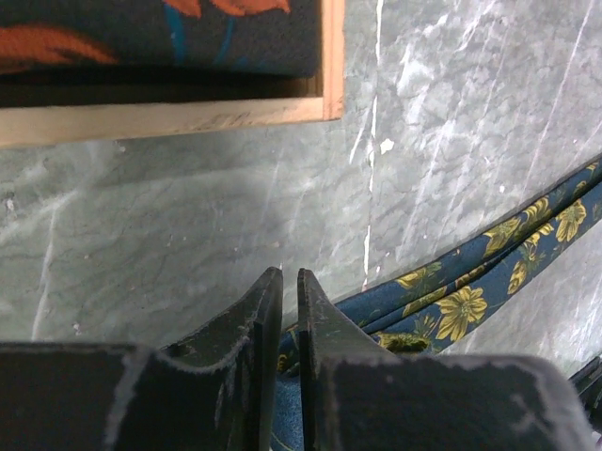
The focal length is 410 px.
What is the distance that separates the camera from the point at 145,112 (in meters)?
0.078

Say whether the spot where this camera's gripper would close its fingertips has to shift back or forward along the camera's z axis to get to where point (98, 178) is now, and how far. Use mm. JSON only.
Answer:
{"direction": "back", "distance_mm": 28}

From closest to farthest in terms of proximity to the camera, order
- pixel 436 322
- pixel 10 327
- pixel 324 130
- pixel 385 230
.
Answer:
pixel 10 327 < pixel 324 130 < pixel 385 230 < pixel 436 322

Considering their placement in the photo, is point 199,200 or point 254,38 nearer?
point 254,38

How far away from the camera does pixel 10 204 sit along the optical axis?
11.0 centimetres

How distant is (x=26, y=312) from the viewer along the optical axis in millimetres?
118

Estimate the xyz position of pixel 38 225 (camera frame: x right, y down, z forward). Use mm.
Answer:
(-74, 0, 115)

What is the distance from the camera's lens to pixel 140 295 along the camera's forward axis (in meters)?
0.137

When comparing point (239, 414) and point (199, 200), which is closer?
point (239, 414)

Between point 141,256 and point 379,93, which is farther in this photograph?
point 379,93

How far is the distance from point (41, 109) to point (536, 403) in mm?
80

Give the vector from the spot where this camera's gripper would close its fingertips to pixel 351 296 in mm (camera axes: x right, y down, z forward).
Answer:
(29, 16, 47)

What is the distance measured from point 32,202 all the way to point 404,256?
0.166 metres

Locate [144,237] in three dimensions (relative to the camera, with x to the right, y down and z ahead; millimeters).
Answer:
(-51, 4, 133)

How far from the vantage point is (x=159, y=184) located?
0.433 feet

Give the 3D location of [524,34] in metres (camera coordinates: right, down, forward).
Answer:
(0.129, -0.110, 0.231)

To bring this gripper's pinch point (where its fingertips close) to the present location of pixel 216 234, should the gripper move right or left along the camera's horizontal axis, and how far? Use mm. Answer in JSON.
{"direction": "left", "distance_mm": 26}

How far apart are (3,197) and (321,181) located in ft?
0.354

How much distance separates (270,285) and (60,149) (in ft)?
0.231

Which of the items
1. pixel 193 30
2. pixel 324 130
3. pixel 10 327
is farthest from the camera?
pixel 324 130

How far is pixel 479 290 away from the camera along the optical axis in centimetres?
23.7

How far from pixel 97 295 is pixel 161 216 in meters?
0.032

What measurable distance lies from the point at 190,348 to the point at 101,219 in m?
0.067

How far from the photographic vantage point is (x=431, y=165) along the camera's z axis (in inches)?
8.23

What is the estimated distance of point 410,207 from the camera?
0.678ft

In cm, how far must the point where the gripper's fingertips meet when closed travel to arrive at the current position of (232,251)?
2.3

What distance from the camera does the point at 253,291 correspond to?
0.377 feet
